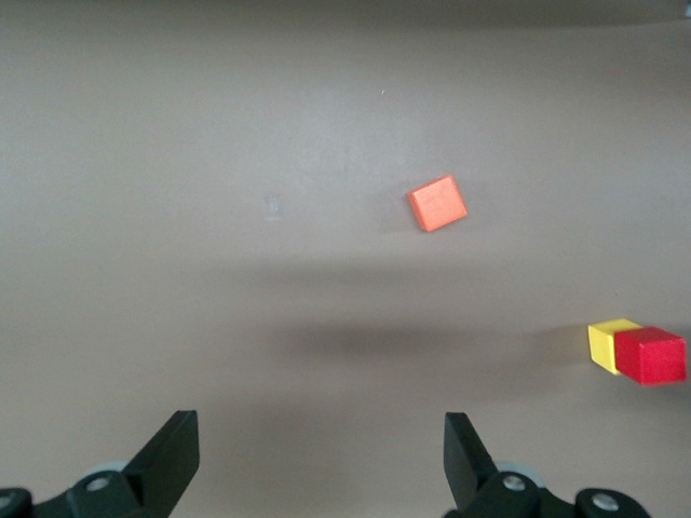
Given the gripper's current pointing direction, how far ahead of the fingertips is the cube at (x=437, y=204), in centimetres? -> Approximately 32.2 centimetres.
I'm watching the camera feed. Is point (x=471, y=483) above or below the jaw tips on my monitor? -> Point (x=471, y=483) appears below the jaw tips in the image.
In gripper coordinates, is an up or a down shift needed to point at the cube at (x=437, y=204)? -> To aim directly at the cube at (x=437, y=204), the end effector must shift, in its own frame, up.
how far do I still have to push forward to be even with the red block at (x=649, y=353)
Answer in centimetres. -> Approx. 28.7 centimetres.
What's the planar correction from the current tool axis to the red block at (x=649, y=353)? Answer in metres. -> It's 0.339 metres to the right and 0.062 metres down in the gripper's frame.
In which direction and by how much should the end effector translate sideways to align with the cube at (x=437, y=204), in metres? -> Maybe 0.111 metres to the right.
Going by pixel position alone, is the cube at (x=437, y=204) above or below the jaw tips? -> The cube at (x=437, y=204) appears above the jaw tips in the photo.
